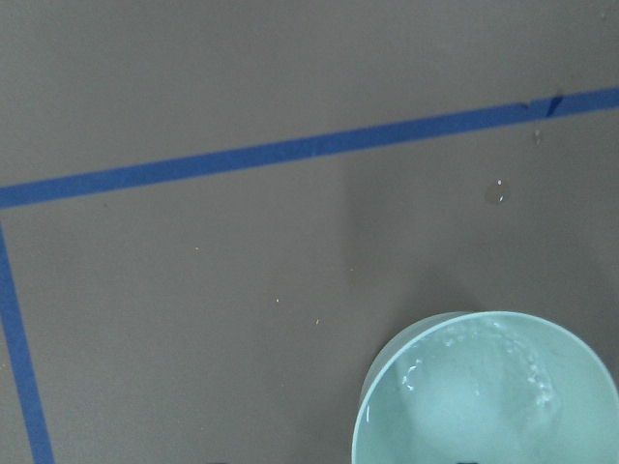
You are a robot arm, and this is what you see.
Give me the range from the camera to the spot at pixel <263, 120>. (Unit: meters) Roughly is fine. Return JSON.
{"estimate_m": 0.23}
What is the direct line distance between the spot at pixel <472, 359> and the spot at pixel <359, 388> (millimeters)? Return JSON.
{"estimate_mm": 63}
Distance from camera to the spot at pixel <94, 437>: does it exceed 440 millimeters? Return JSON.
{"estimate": false}
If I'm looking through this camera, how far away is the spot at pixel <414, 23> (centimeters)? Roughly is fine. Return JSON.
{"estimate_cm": 23}
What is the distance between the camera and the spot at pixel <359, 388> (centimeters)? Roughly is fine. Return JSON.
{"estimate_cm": 24}
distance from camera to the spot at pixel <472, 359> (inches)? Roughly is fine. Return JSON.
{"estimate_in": 10}
